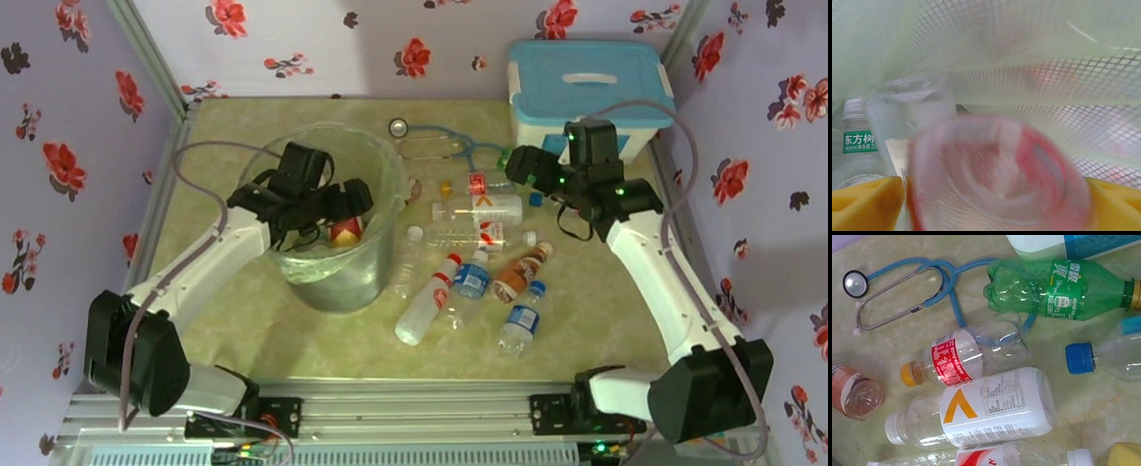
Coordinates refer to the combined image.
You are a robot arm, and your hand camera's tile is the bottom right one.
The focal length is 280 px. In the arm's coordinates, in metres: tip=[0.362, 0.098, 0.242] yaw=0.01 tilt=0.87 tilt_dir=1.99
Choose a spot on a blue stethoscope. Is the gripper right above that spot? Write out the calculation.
Blue stethoscope: pixel (856, 284)
Going straight down, the gripper lands at: (1059, 452)
Gap right in the picture ≈ -0.283 m
Gap up in the picture ≈ 0.267 m
Picture right, in the arm's axes = (cos(yaw), sin(yaw)) = (cos(0.01), sin(0.01)) = (1.000, 0.010)
Picture up, in the arm's axes = (-sin(yaw), cos(yaw)) = (-0.010, 1.000)
Move = gap right × picture right + gap up × picture up = -0.283 × (1.000, 0.010) + 0.267 × (-0.010, 1.000) = (-0.286, 0.264) m
Target = tip + move = (0.362, 0.098) + (-0.286, 0.264) = (0.076, 0.362) m
Length of the move = √((-0.286)² + 0.264²) = 0.389 m
Lined up (within 0.02 m)? 0.389 ≥ 0.02, so no
